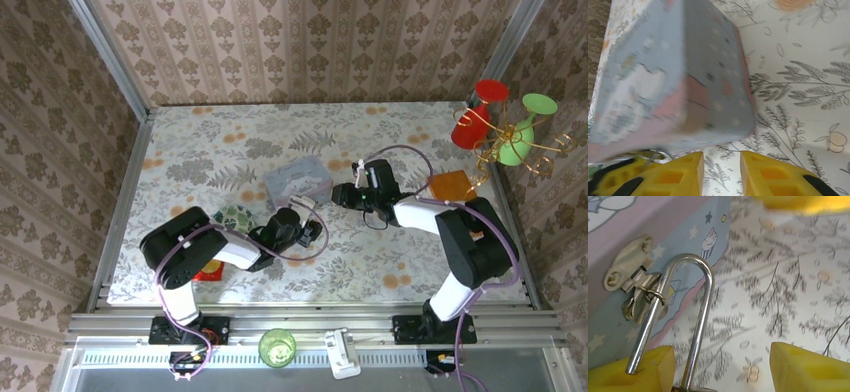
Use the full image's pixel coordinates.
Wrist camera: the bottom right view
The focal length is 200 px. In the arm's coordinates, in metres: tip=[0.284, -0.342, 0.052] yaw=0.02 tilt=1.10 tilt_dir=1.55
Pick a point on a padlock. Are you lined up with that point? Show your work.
Padlock: at (700, 326)
Where the gripper would land if lowered vertically: (717, 369)
Error right in the picture ≈ -0.011 m
Error up in the picture ≈ 0.012 m
Picture right, in the arm's axes = (cos(yaw), sin(yaw)) = (cos(0.02), sin(0.02)) = (1.000, 0.020)
Picture up, in the arm's axes = (-sin(yaw), cos(yaw)) = (-0.020, 1.000)
Move = error right × picture right + error up × picture up = -0.011 × (1.000, 0.020) + 0.012 × (-0.020, 1.000) = (-0.011, 0.012) m
Target = tip + move = (0.284, -0.342) + (-0.011, 0.012) = (0.273, -0.330) m
Length of the move = √((-0.011)² + 0.012²) = 0.016 m
Lined up (within 0.02 m)? 0.016 < 0.02, so yes
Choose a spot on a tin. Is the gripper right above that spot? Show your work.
Tin: at (654, 222)
Where the gripper would land if lowered vertically: (717, 369)
Error right in the picture ≈ -0.027 m
Error up in the picture ≈ 0.030 m
Picture right, in the arm's axes = (cos(yaw), sin(yaw)) = (cos(0.02), sin(0.02)) = (1.000, 0.020)
Picture up, in the arm's axes = (-sin(yaw), cos(yaw)) = (-0.020, 1.000)
Move = error right × picture right + error up × picture up = -0.027 × (1.000, 0.020) + 0.030 × (-0.020, 1.000) = (-0.028, 0.029) m
Target = tip + move = (0.284, -0.342) + (-0.028, 0.029) = (0.256, -0.313) m
Length of the move = √((-0.028)² + 0.029²) = 0.040 m
Lined up (within 0.02 m)? 0.040 ≥ 0.02, so no
